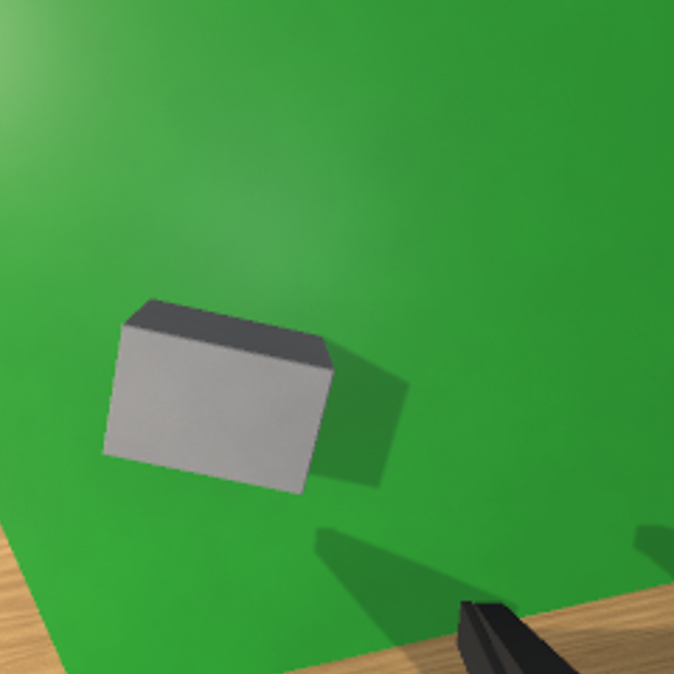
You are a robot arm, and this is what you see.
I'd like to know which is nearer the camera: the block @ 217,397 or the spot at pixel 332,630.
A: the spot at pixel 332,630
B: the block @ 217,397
B
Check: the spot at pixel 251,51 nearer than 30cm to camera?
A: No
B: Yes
B
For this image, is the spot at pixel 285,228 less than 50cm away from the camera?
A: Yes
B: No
A
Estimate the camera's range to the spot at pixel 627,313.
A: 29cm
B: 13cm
A
